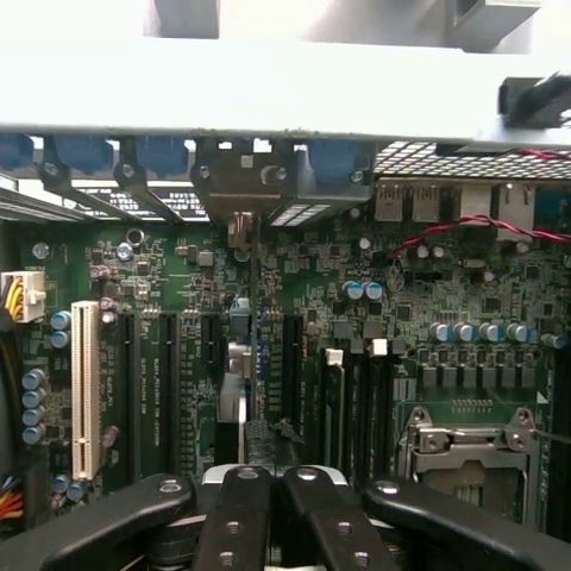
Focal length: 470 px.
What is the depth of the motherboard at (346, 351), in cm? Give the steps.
Actual size ≈ 27.3 cm
Endpoints: (24, 341), (555, 358)
Apparent size = √((555 - 24)² + (358 - 341)²) = 531 px
Distance = focal length · actual size / apparent size = 470 · 27.3 / 531 = 24.2 cm
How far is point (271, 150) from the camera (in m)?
0.122
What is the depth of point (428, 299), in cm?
23.9
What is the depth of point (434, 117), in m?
0.085
